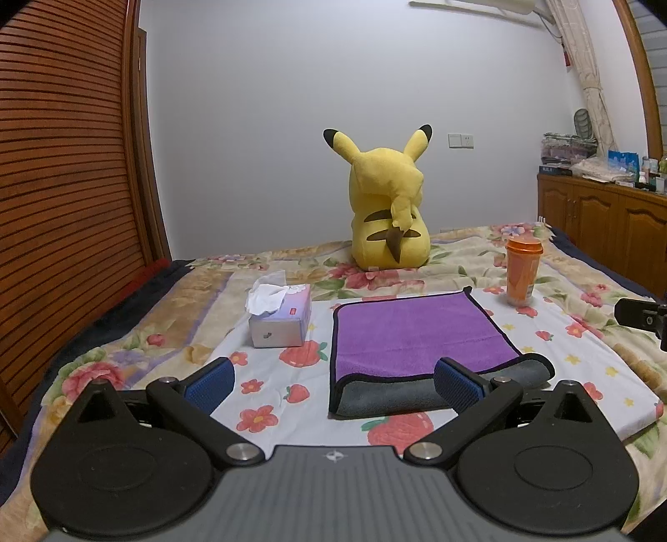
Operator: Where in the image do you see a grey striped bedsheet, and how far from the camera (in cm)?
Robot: no grey striped bedsheet in this image
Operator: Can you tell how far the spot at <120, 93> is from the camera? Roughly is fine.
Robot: approximately 67 cm
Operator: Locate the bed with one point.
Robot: <271, 396>
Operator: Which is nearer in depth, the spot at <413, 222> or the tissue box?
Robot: the tissue box
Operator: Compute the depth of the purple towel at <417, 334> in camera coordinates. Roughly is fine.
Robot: approximately 52 cm
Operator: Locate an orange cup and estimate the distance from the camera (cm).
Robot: <523, 273>, 54 cm
